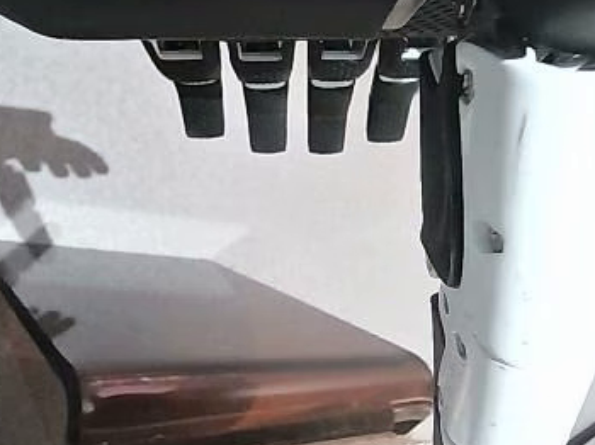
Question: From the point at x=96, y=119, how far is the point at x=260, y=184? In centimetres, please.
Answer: 23.5 centimetres

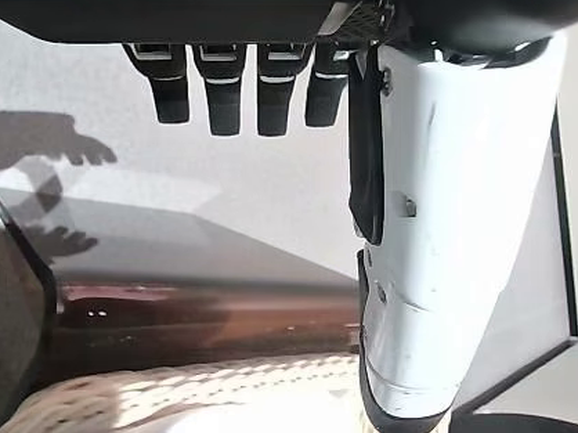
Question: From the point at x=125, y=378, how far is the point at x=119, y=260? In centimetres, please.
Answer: 9.2 centimetres

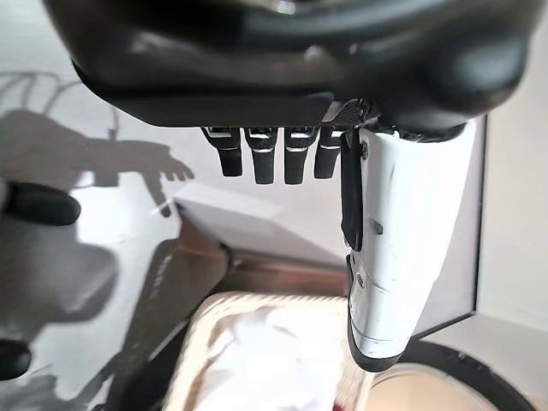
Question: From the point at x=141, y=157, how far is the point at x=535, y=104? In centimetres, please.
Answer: 160.6 centimetres

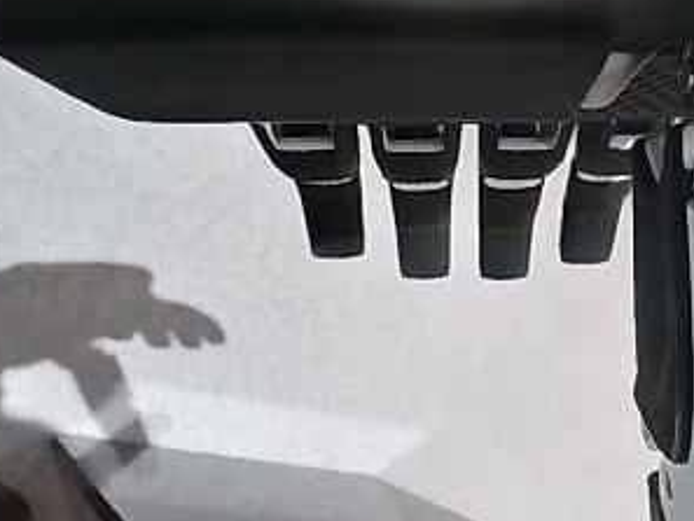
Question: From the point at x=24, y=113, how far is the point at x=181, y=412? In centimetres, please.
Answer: 24.7 centimetres

